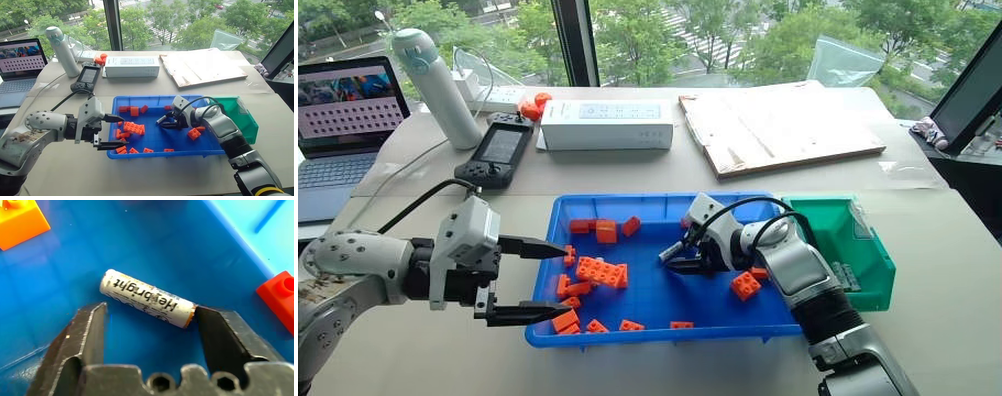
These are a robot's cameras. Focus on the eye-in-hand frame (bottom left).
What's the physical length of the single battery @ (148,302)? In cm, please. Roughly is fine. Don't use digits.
Five centimetres.
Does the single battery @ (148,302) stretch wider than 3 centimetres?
No.
